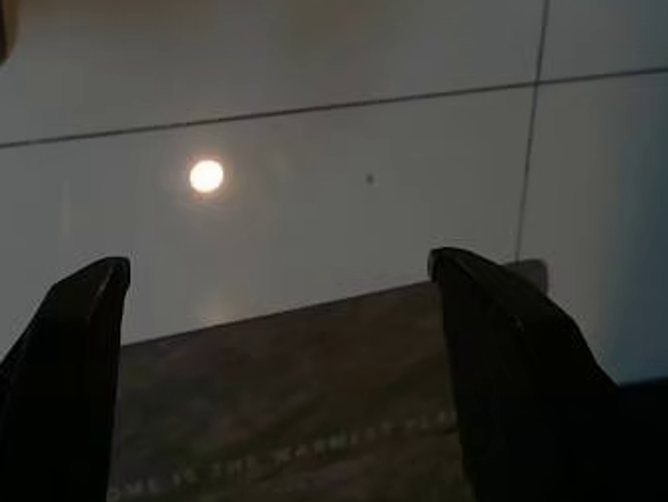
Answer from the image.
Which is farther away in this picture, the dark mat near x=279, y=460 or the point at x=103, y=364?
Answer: dark mat near x=279, y=460
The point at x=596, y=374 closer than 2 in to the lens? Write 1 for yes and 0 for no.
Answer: 0
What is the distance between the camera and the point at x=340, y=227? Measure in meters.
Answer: 0.71
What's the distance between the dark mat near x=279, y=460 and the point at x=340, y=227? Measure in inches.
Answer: 10
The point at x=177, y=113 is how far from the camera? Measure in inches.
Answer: 24
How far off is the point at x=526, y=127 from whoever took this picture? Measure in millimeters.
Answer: 716
